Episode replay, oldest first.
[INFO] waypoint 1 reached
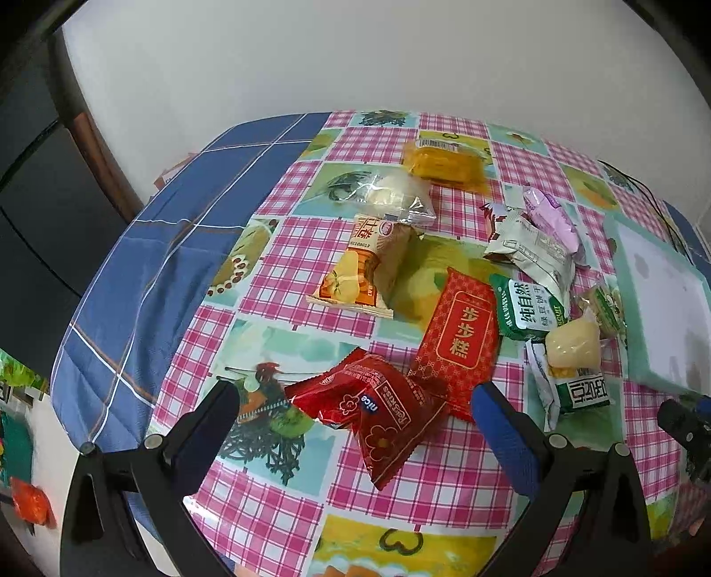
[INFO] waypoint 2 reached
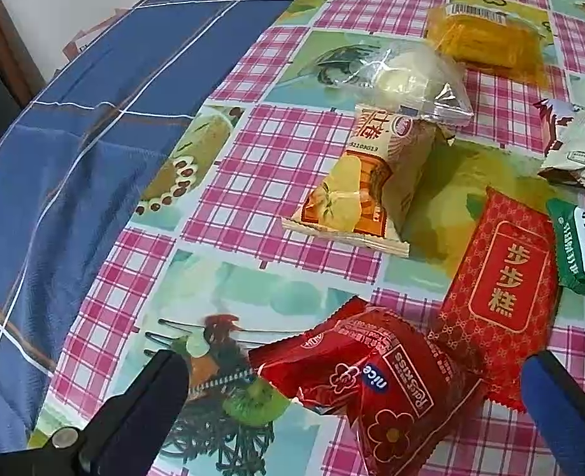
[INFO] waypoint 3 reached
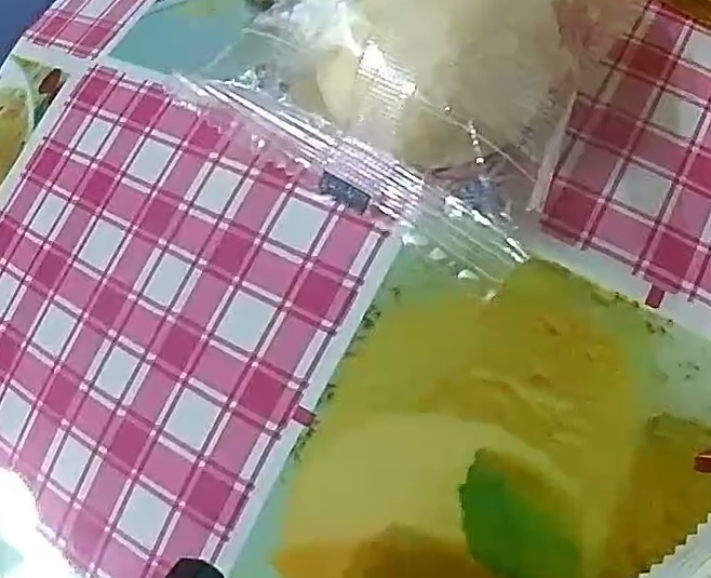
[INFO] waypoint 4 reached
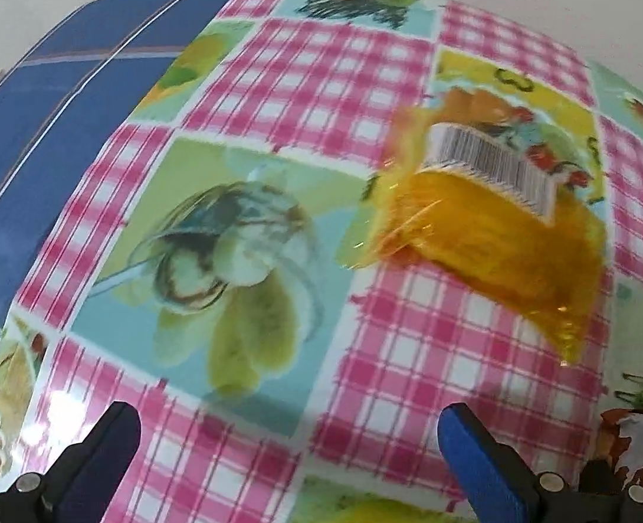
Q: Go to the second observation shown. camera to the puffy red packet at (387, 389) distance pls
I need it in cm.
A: The depth at the puffy red packet at (387, 389) is 12.6 cm.
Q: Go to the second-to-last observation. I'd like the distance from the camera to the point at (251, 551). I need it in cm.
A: The picture puts the point at (251, 551) at a depth of 13.9 cm.
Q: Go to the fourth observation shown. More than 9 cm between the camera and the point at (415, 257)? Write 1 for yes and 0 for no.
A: 1
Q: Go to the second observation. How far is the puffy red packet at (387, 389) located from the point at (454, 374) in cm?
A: Between the puffy red packet at (387, 389) and the point at (454, 374), the distance is 3.4 cm.
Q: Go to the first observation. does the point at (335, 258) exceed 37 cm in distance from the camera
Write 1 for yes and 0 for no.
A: 0
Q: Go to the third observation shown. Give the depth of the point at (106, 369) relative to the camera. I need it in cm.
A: From where the picture was taken, the point at (106, 369) is about 16.2 cm away.
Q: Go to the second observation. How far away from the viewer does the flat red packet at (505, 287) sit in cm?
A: From the lens, the flat red packet at (505, 287) is about 17.0 cm away.
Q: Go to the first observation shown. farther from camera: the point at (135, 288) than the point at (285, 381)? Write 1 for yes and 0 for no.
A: 1
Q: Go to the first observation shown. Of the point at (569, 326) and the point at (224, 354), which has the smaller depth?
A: Comparing how far the point at (569, 326) and the point at (224, 354) are from the camera, the nearer is the point at (569, 326).
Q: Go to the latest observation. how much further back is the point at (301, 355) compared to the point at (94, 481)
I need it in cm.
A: With the point at (94, 481) set to zero depth, the point at (301, 355) sits at 6.9 cm.
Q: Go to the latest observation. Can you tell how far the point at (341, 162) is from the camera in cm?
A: The point at (341, 162) has a depth from the camera of 16.7 cm.
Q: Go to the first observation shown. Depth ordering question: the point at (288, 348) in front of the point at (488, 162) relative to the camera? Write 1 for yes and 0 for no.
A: 1
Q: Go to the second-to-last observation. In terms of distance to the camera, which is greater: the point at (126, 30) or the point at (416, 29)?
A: Of the point at (126, 30) and the point at (416, 29), the camera is farther from the point at (126, 30).
